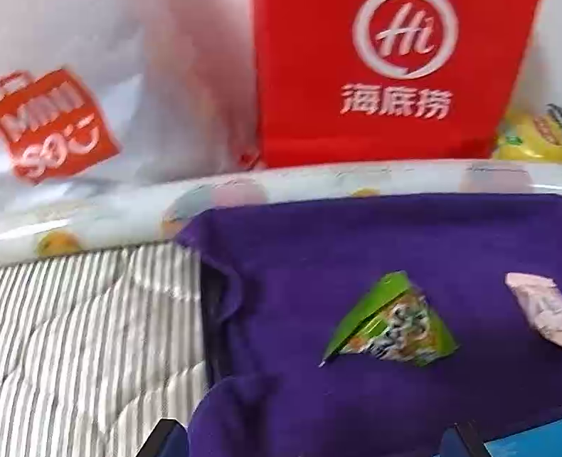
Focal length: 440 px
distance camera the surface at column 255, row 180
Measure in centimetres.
about 33.7 centimetres

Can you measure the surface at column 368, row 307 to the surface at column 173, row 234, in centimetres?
about 16.9 centimetres

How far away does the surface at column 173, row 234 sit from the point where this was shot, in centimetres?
about 33.7 centimetres

